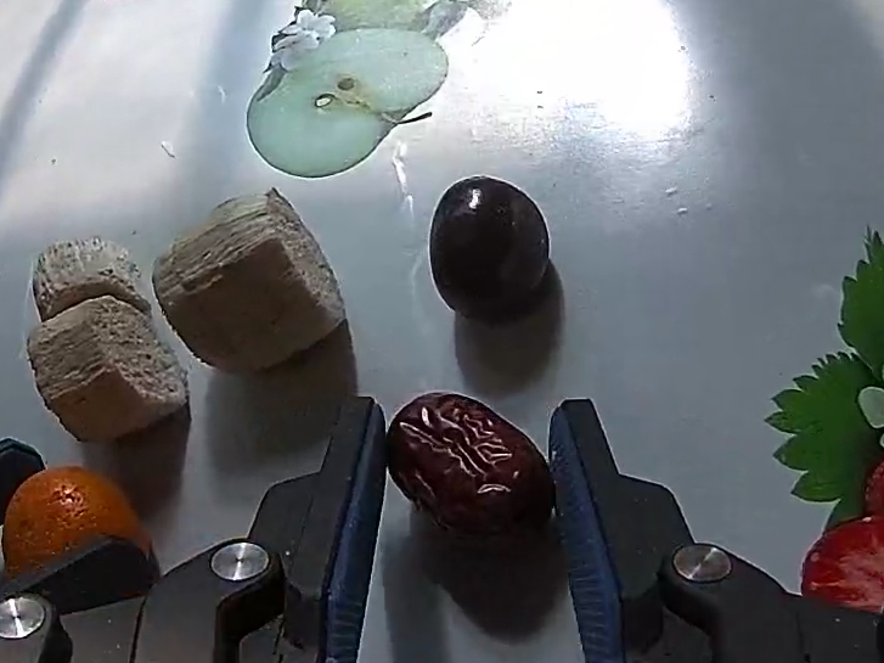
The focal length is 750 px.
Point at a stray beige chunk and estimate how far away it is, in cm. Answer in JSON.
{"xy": [243, 287], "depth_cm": 13.8}
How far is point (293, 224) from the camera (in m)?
0.15
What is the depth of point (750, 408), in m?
0.12
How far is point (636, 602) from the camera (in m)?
0.07
